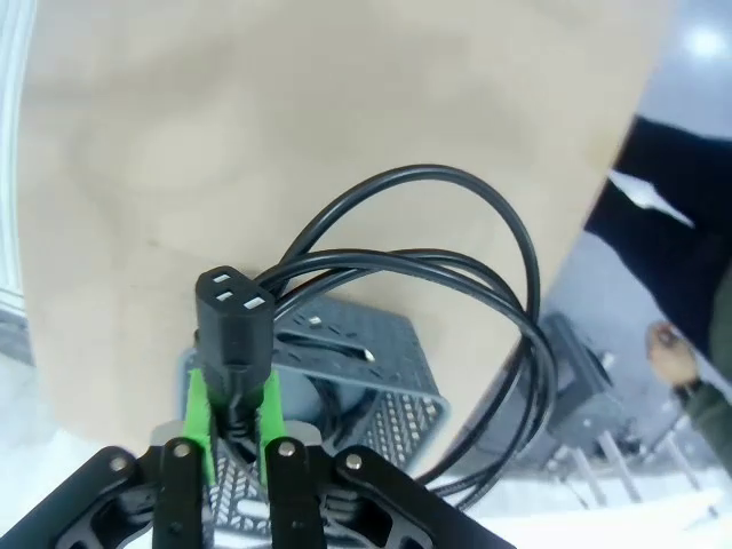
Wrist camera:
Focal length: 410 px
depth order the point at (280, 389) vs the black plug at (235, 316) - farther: the point at (280, 389)
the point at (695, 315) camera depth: 50.0 centimetres
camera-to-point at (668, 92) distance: 102.3 centimetres
